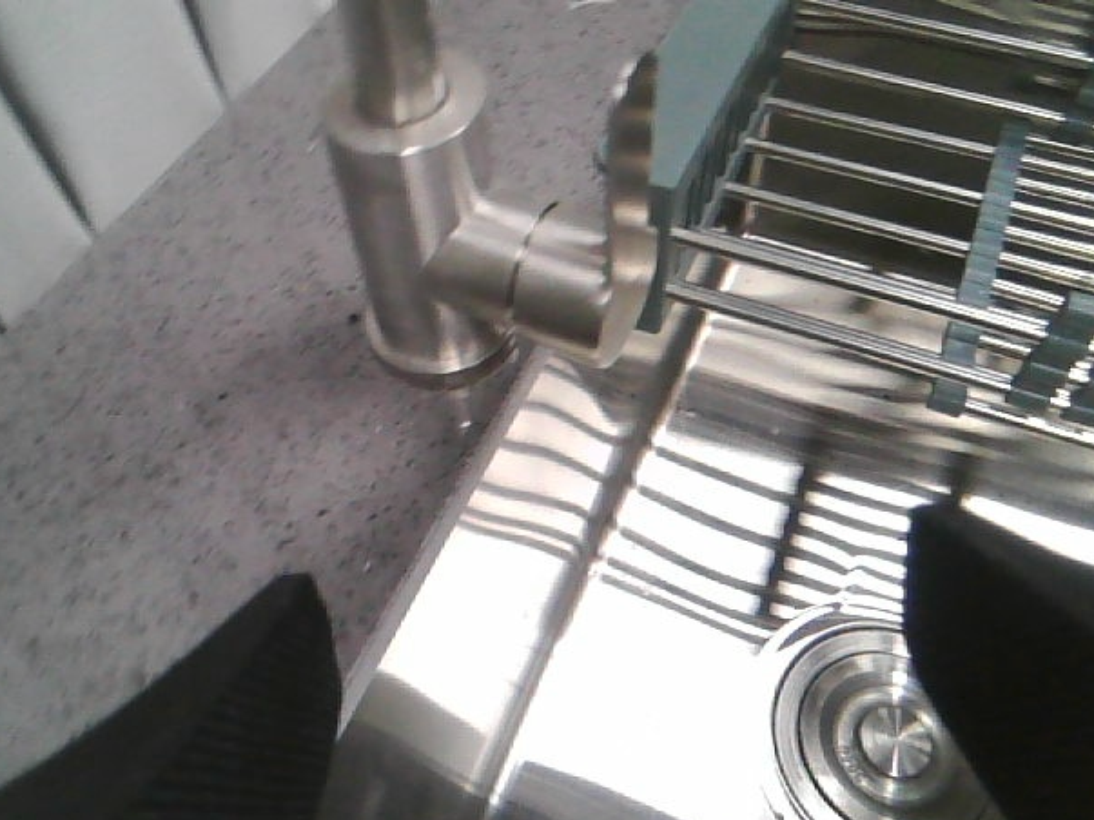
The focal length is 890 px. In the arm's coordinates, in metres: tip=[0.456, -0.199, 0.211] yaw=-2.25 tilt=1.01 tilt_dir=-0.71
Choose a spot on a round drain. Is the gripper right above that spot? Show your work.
Round drain: at (875, 775)
Going straight down, the gripper lands at: (493, 815)
Offset right in the image ≈ 0.194 m
Offset up in the image ≈ 0.060 m
Image right, in the arm's axes = (cos(yaw), sin(yaw)) = (cos(-2.25), sin(-2.25)) = (-0.628, -0.778)
Image up, in the arm's axes = (-sin(yaw), cos(yaw)) = (0.778, -0.628)
Move = offset right × image right + offset up × image up = 0.194 × (-0.628, -0.778) + 0.060 × (0.778, -0.628) = (-0.075, -0.189) m
Goal = tip + move = (0.456, -0.199) + (-0.075, -0.189) = (0.381, -0.388) m
Length of the move = √((-0.075)² + (-0.189)²) = 0.203 m
Lined up (within 0.02 m)? 0.203 ≥ 0.02, so no
